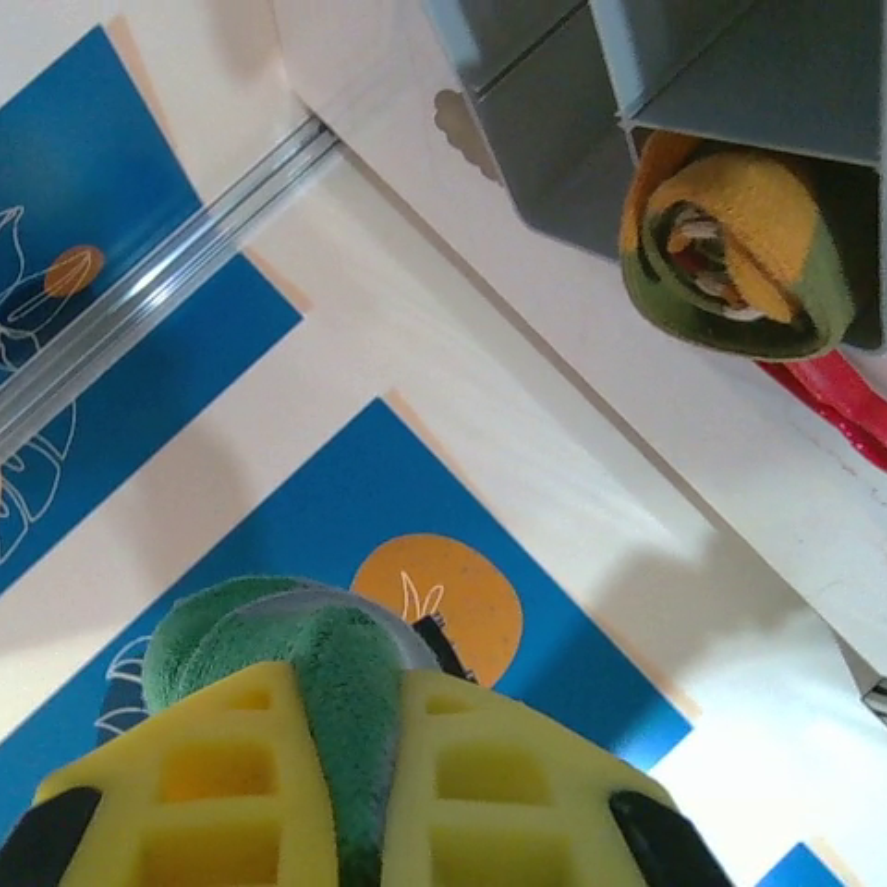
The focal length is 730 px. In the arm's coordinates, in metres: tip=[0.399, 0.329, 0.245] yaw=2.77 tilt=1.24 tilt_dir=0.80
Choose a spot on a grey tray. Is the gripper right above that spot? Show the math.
Grey tray: at (754, 76)
Spot straight below the gripper: right of the image
Error right in the image ≈ -0.031 m
Error up in the image ≈ -0.093 m
Image right, in the arm's axes = (cos(yaw), sin(yaw)) = (cos(2.77), sin(2.77)) = (-0.932, 0.363)
Image up, in the arm's axes = (-sin(yaw), cos(yaw)) = (-0.363, -0.932)
Move = error right × image right + error up × image up = -0.031 × (-0.932, 0.363) + (-0.093) × (-0.363, -0.932) = (0.063, 0.075) m
Goal = tip + move = (0.399, 0.329) + (0.063, 0.075) = (0.462, 0.404) m
Distance to move = √(0.063² + 0.075²) = 0.098 m
Lined up (within 0.02 m)? 0.098 ≥ 0.02, so no
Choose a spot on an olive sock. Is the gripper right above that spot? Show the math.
Olive sock: at (736, 243)
Spot straight below the gripper: right of the image
Error right in the image ≈ -0.003 m
Error up in the image ≈ -0.082 m
Image right, in the arm's axes = (cos(yaw), sin(yaw)) = (cos(2.77), sin(2.77)) = (-0.932, 0.363)
Image up, in the arm's axes = (-sin(yaw), cos(yaw)) = (-0.363, -0.932)
Move = error right × image right + error up × image up = -0.003 × (-0.932, 0.363) + (-0.082) × (-0.363, -0.932) = (0.033, 0.075) m
Goal = tip + move = (0.399, 0.329) + (0.033, 0.075) = (0.432, 0.404) m
Distance to move = √(0.033² + 0.075²) = 0.082 m
Lined up (within 0.02 m)? 0.082 ≥ 0.02, so no
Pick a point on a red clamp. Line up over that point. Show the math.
Red clamp: at (847, 409)
Spot straight below the gripper: right of the image
Error right in the image ≈ 0.103 m (measured parallel to the ground, though from here the point appears left of the landing spot)
Error up in the image ≈ -0.231 m
Image right, in the arm's axes = (cos(yaw), sin(yaw)) = (cos(2.77), sin(2.77)) = (-0.932, 0.363)
Image up, in the arm's axes = (-sin(yaw), cos(yaw)) = (-0.363, -0.932)
Move = error right × image right + error up × image up = 0.103 × (-0.932, 0.363) + (-0.231) × (-0.363, -0.932) = (-0.012, 0.253) m
Goal = tip + move = (0.399, 0.329) + (-0.012, 0.253) = (0.387, 0.582) m
Distance to move = √((-0.012)² + 0.253²) = 0.253 m
Lined up before the move (within 0.02 m)? 0.253 ≥ 0.02, so no
